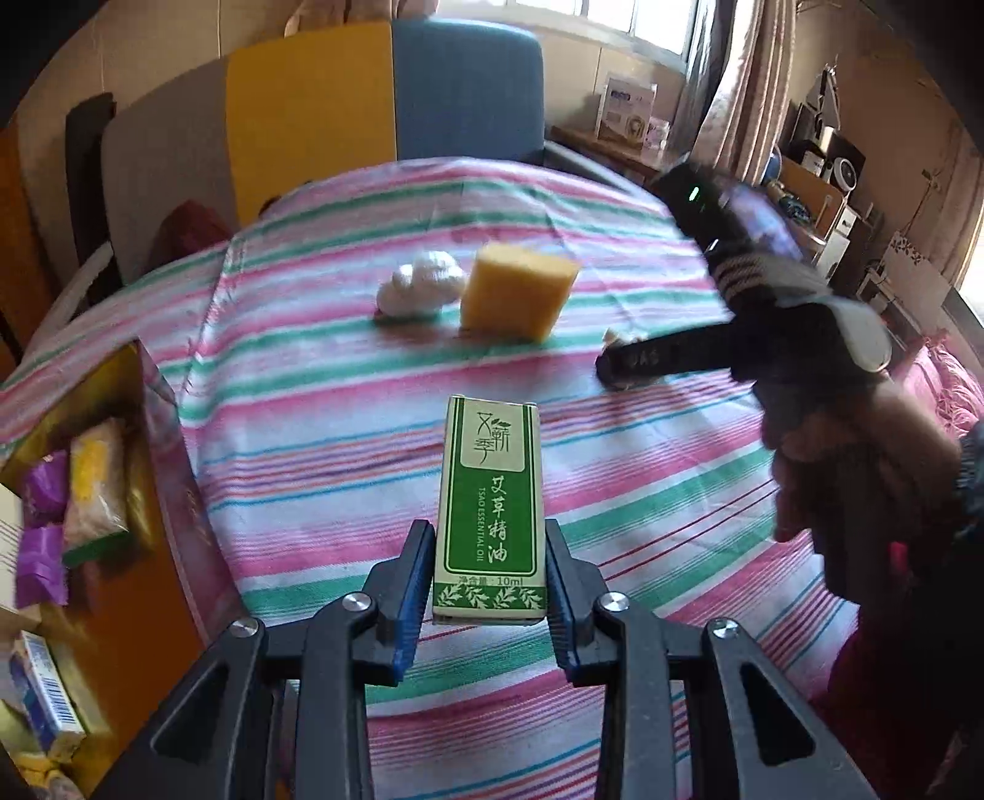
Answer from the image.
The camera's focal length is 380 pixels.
> how wide is the box at 490,576, more than 7 centimetres? Yes or no?
no
> quick check: the box at 490,576 or the yellow sponge block closer to cam?
box
